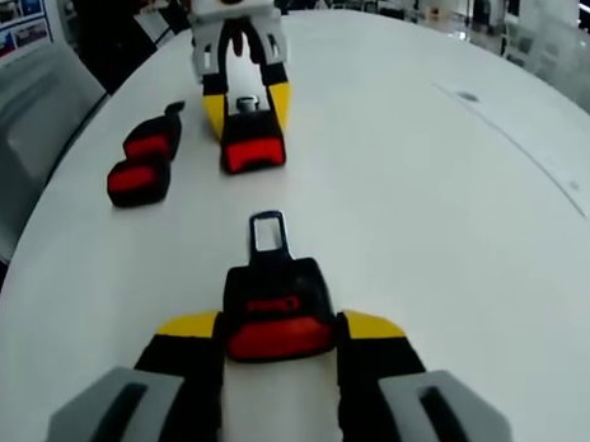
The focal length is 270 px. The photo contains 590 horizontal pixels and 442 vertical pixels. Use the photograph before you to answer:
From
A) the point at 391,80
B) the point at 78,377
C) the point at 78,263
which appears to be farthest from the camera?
the point at 391,80

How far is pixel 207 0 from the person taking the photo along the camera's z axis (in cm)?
16.2

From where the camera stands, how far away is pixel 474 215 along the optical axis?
172mm

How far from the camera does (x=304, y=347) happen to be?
0.344 feet

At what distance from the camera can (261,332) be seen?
0.10 m

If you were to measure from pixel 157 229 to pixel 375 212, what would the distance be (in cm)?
15.7

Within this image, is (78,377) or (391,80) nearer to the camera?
(78,377)

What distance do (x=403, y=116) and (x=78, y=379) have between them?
374 millimetres

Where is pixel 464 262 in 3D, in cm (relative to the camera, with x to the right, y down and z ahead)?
(11.0, 2.9, 14.8)

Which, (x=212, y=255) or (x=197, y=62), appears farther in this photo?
(x=197, y=62)

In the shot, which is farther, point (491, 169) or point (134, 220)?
point (491, 169)

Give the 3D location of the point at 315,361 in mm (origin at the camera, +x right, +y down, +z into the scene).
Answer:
(11, 69, 119)

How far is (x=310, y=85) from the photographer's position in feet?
1.11

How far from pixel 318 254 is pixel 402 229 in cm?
6.0

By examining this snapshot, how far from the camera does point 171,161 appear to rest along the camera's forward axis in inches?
9.13

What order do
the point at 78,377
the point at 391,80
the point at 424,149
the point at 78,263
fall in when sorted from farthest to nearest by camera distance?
the point at 391,80 → the point at 424,149 → the point at 78,263 → the point at 78,377

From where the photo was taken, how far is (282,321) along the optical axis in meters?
0.11

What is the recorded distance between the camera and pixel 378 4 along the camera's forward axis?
3.79m

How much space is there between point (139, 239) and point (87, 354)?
94mm

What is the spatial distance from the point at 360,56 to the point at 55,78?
1.972 ft

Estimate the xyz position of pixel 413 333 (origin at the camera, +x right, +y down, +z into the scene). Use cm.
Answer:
(6.3, 6.0, 12.4)

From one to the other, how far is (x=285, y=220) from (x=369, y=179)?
7.5 centimetres

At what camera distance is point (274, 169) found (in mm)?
216
